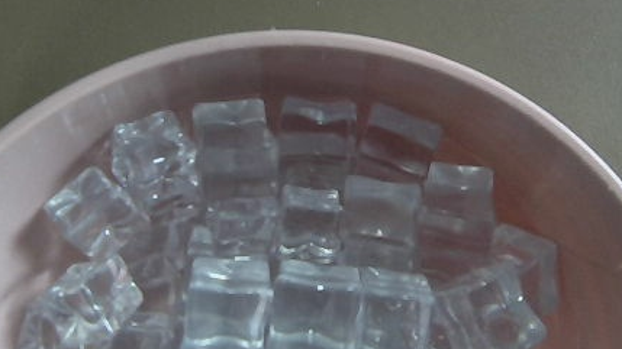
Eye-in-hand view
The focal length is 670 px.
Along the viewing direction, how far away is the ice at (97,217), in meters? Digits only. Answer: 0.192
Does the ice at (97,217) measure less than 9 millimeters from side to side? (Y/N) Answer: N
